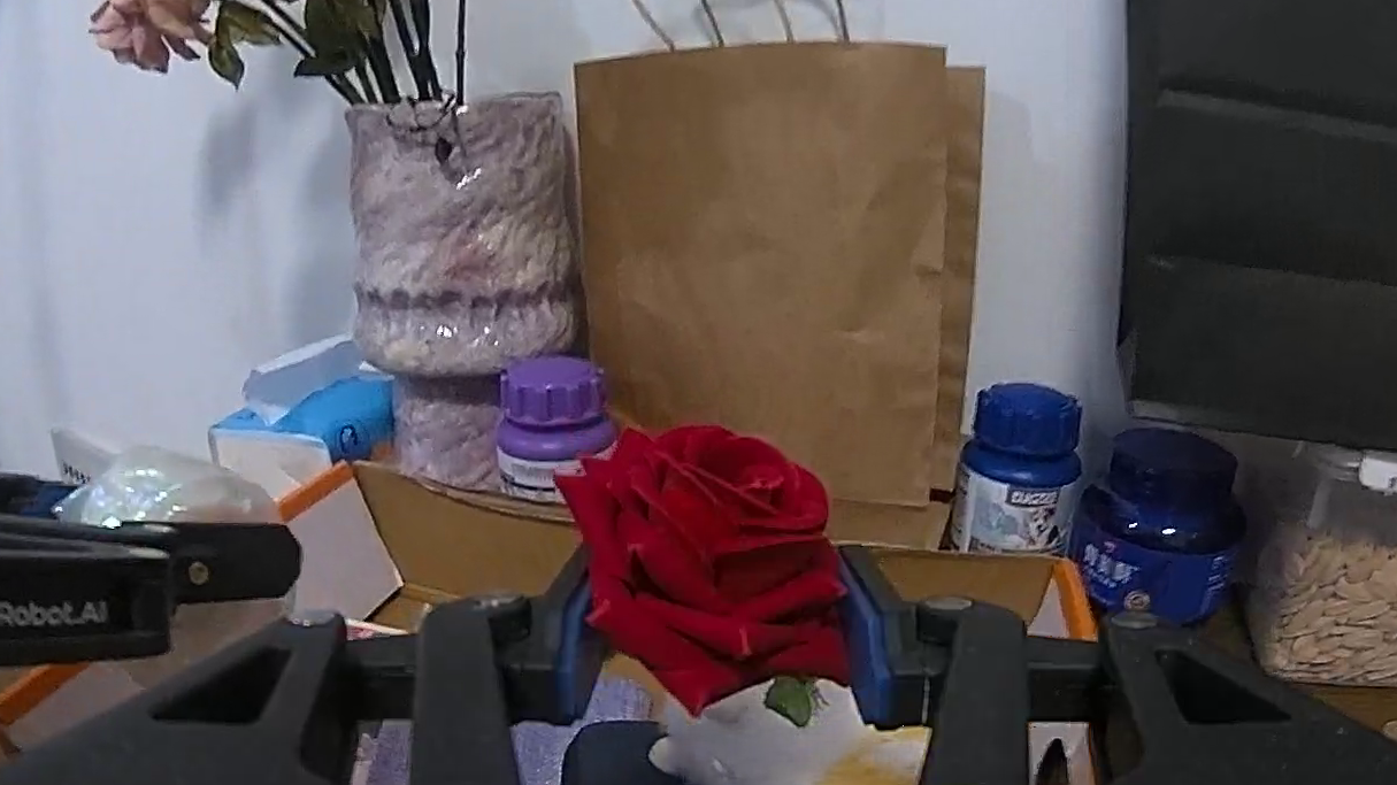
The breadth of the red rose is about 0.035 meters.
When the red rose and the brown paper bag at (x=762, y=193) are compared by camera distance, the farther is the brown paper bag.
